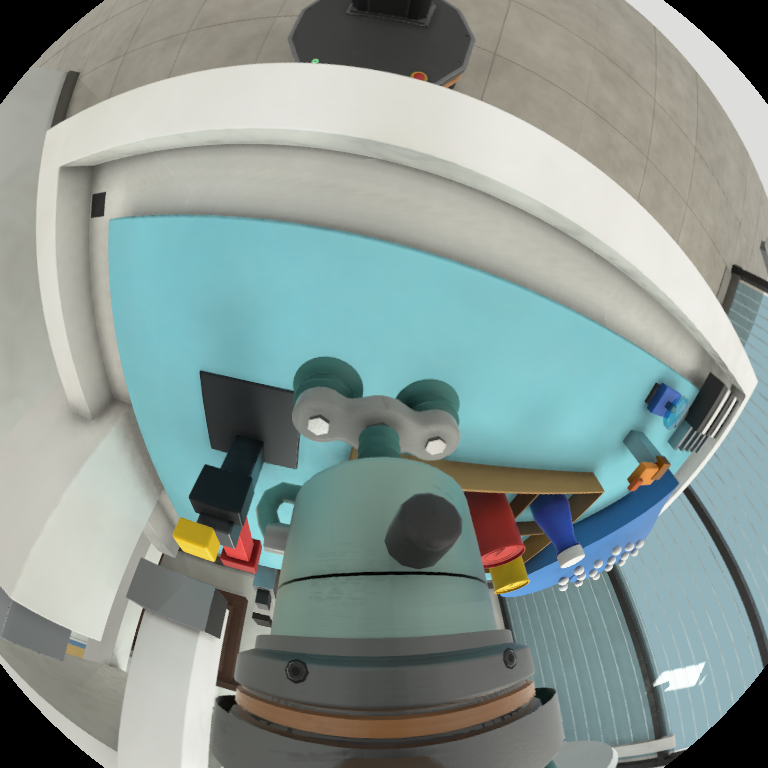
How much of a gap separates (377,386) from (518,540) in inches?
8.38

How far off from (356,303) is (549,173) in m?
0.160

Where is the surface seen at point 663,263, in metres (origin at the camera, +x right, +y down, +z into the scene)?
(0.240, -0.103, 0.145)

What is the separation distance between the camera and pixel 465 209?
0.595 feet

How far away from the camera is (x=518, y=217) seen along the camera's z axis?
0.182 meters

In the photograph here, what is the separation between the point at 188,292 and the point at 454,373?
22.3cm

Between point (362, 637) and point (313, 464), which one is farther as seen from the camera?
point (313, 464)

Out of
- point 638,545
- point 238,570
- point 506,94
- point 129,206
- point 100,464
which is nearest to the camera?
point 129,206

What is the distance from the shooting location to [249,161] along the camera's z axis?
0.153 metres

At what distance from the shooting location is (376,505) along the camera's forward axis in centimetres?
5.5

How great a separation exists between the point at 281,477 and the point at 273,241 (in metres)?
0.238

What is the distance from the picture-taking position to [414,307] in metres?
0.196

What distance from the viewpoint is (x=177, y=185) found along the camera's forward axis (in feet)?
0.501

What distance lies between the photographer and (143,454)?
0.981ft

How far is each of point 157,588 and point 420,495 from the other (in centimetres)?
56.7

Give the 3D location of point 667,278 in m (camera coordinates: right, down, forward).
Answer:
(0.252, -0.094, 0.152)

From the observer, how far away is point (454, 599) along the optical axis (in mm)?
40

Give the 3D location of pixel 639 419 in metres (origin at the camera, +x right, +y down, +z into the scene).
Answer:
(0.337, 0.047, 0.269)

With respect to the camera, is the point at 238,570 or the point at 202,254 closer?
the point at 202,254

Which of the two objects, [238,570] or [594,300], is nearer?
[594,300]

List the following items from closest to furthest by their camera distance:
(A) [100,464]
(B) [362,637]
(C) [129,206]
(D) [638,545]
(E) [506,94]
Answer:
(B) [362,637]
(C) [129,206]
(A) [100,464]
(D) [638,545]
(E) [506,94]

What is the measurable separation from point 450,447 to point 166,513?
59.2 cm

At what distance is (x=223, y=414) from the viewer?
0.788 feet
